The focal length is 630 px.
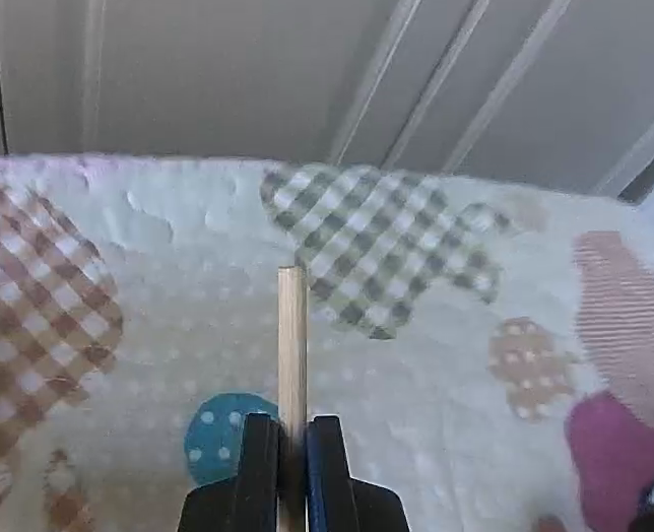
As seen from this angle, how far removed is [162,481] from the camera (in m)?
0.203

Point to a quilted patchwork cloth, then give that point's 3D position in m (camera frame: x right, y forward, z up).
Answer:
[397, 335], at (0.030, 0.267, -0.030)

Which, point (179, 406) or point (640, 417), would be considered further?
point (640, 417)

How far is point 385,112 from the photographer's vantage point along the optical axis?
69.9 centimetres

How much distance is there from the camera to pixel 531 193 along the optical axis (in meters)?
0.348

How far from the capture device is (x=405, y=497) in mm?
228

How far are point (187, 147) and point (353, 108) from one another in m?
0.191

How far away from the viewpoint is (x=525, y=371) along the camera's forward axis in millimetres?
278

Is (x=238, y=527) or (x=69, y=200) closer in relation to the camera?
(x=238, y=527)

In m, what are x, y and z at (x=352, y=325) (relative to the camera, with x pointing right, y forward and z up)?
(0.011, 0.262, -0.025)

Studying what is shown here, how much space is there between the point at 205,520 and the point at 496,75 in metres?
0.674

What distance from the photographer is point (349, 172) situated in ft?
1.008

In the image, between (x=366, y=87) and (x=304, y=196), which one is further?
(x=366, y=87)

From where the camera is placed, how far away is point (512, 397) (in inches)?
10.54

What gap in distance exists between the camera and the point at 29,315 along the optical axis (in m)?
0.219

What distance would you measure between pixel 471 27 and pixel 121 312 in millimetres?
512

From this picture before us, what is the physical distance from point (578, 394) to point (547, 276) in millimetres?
65

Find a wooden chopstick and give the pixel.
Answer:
(292,335)

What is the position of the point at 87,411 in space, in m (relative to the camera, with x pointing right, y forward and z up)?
(-0.085, 0.208, -0.052)
